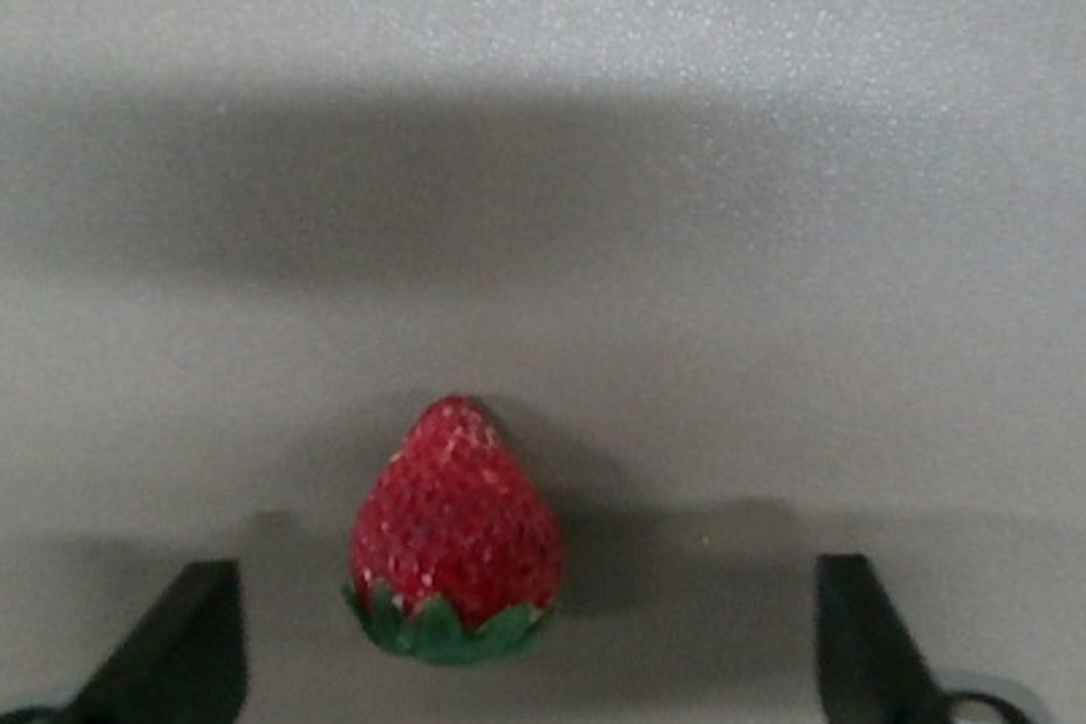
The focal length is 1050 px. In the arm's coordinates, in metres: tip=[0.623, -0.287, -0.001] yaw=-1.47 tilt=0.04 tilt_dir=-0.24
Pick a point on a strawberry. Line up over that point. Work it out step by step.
Strawberry: pixel (460, 547)
Where the gripper would land: (532, 595)
Error right in the image: about -0.010 m
Error up in the image: about 0.014 m
Image right, in the arm's axes = (cos(yaw), sin(yaw)) = (cos(-1.47), sin(-1.47)) = (0.101, -0.995)
Image up, in the arm's axes = (-sin(yaw), cos(yaw)) = (0.995, 0.101)
Move = error right * image right + error up * image up = -0.010 * (0.101, -0.995) + 0.014 * (0.995, 0.101) = (0.013, 0.011) m
Goal = tip + move = (0.623, -0.287) + (0.013, 0.011) = (0.636, -0.276) m
Distance to move = sqrt(0.013^2 + 0.011^2) = 0.017 m
Lined up already (within 0.02 m)? 0.017 < 0.02, so yes
